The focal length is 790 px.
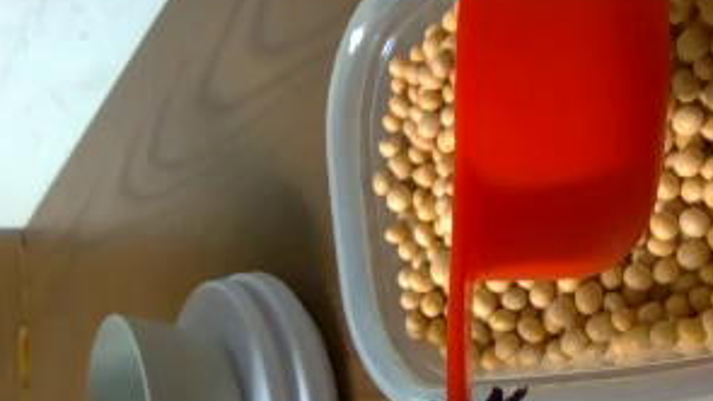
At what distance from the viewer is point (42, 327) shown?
3.280 ft

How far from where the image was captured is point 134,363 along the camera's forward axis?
41.7 cm

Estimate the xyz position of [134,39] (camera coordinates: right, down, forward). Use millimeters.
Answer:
(-178, -131, 664)

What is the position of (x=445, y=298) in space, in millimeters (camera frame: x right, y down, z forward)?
(24, 26, 207)

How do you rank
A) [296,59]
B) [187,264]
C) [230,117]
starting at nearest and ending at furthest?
[296,59], [230,117], [187,264]

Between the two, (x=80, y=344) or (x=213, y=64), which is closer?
(x=213, y=64)

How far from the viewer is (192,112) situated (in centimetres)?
55.4

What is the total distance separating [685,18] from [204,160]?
1.354 ft

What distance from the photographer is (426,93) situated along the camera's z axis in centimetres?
20.8

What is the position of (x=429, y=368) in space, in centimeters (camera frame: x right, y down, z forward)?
(1.9, 4.3, 19.9)

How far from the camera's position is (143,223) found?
0.645m

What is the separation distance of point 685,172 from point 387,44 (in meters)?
0.090

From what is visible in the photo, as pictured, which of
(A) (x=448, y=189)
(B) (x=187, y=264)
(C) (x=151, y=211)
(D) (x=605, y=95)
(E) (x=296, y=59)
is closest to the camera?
(D) (x=605, y=95)

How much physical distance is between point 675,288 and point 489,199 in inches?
3.53

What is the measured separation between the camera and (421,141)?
0.688ft

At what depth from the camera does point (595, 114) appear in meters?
0.095

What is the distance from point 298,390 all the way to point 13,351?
86.9 centimetres

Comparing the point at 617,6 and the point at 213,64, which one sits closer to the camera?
the point at 617,6

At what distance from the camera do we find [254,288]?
39.4cm

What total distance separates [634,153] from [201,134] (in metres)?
0.465

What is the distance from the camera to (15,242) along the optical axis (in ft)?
3.741
